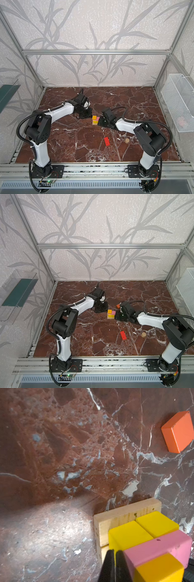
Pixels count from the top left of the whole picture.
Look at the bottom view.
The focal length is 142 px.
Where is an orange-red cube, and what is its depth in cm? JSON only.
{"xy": [178, 431], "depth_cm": 14.4}
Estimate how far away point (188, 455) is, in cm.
18.4
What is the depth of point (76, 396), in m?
0.106
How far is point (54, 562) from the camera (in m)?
0.129
